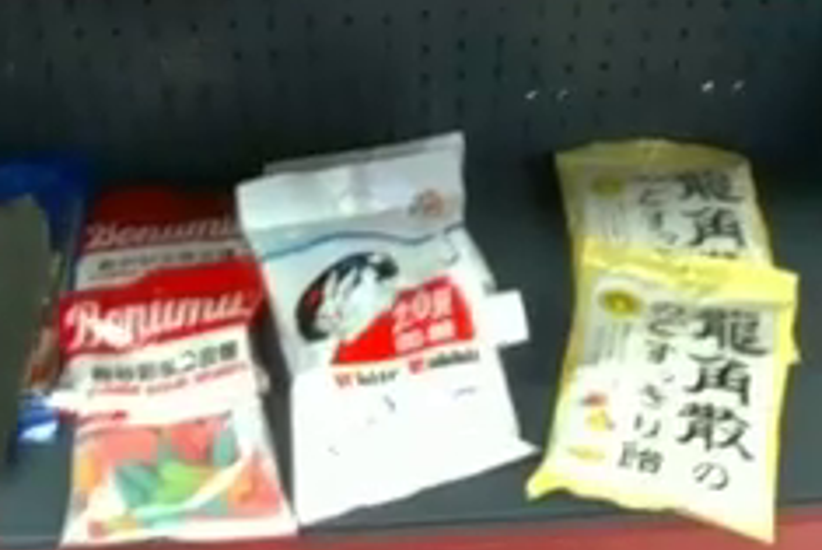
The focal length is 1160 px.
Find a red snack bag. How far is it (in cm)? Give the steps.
Position in the image: (173, 471)
Endpoints: (171, 273), (178, 539)
Apparent size = √((178 − 171)² + (539 − 273)²) = 266 px
True size ≈ 16.1 cm
Depth = focal length × true size ÷ apparent size = 1160 × 16.1 ÷ 266 = 70.2 cm
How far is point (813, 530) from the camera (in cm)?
64.9
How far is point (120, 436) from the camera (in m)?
0.65
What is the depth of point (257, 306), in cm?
68.5
